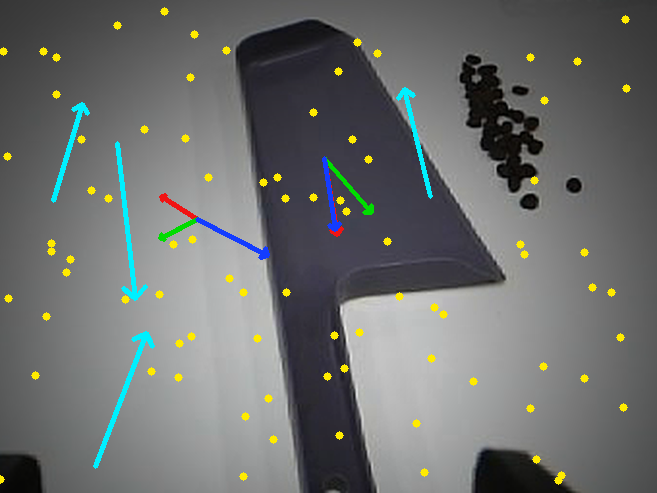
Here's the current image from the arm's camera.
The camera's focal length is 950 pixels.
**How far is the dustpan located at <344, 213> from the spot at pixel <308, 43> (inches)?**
About 5.5 inches.

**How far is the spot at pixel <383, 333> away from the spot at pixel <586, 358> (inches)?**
About 3.7 inches.

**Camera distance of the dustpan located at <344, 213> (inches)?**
About 19.5 inches.

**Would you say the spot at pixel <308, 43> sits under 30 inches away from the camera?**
Yes.

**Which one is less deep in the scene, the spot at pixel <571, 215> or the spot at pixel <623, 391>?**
The spot at pixel <623, 391>.

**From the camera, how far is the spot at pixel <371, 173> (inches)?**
About 20.3 inches.

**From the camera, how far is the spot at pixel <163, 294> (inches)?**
About 18.4 inches.

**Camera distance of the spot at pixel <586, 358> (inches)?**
About 17.8 inches.

